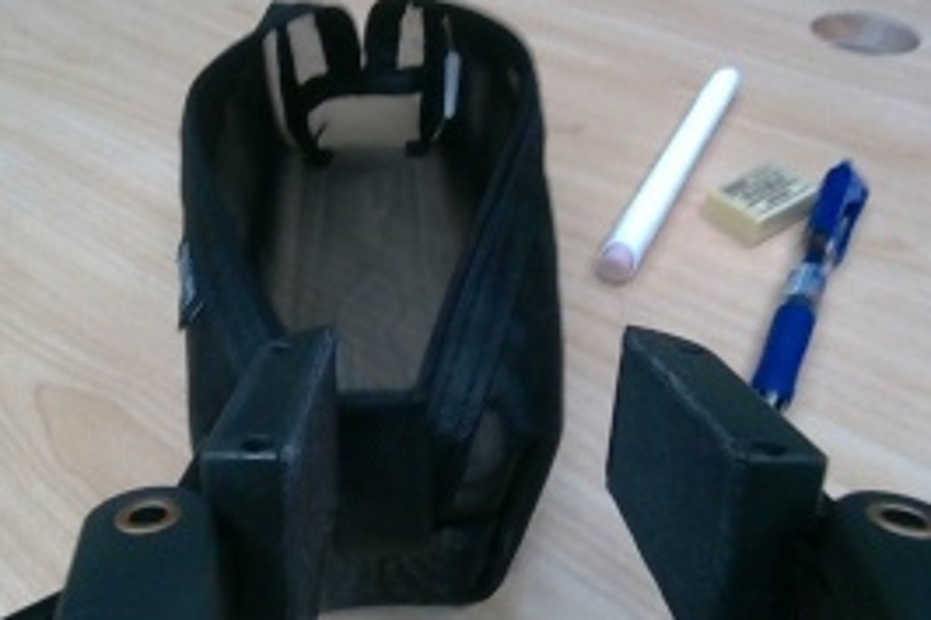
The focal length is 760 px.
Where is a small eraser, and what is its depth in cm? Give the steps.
Pixel: (761, 204)
Opposite edges: (719, 226), (805, 179)
Span in the image = √((805 - 719)² + (226 - 179)²) = 98 px
Physical span ≈ 3.6 cm
Distance from the camera = focal length × physical span / span in the image = 760 × 3.6 / 98 = 27.9 cm
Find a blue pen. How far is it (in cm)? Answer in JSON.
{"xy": [841, 190], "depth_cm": 26.8}
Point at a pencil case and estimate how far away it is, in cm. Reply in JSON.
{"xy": [369, 225], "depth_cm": 27.5}
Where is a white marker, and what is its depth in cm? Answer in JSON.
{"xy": [642, 222], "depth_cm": 25.7}
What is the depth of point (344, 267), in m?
0.26
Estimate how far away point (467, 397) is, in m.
0.13
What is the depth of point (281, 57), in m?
0.27
